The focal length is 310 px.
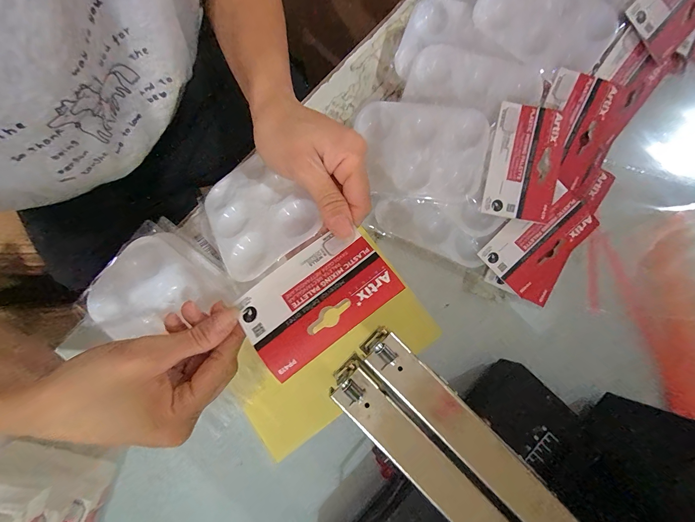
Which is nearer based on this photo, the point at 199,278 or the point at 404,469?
the point at 404,469

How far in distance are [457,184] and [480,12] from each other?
0.167m

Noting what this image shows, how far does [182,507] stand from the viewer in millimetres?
291

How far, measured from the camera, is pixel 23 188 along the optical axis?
236 mm

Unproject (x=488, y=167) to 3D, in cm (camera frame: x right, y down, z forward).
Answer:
(12.8, -8.5, 28.2)

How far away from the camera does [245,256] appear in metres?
0.228

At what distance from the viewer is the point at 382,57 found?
1.169 ft

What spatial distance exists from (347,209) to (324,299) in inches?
2.47

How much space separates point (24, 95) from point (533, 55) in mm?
390

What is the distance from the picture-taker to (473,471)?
18.9 cm

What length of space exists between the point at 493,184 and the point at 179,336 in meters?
0.278

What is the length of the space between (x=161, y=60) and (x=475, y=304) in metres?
0.341

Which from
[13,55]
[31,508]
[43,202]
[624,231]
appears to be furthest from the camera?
[624,231]

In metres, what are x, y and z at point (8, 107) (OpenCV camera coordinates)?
(-0.194, -0.088, 0.178)

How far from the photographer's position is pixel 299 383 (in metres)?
0.301

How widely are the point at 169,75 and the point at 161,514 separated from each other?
15.16 inches

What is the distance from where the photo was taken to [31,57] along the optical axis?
0.570 feet

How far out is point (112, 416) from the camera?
165mm

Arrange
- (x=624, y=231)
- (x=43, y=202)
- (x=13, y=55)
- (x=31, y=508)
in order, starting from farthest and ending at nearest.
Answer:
(x=624, y=231)
(x=43, y=202)
(x=31, y=508)
(x=13, y=55)

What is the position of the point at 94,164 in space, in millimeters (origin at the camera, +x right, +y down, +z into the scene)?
(-200, -76, 245)

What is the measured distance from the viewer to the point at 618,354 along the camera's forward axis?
300 mm

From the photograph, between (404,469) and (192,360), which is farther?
(192,360)
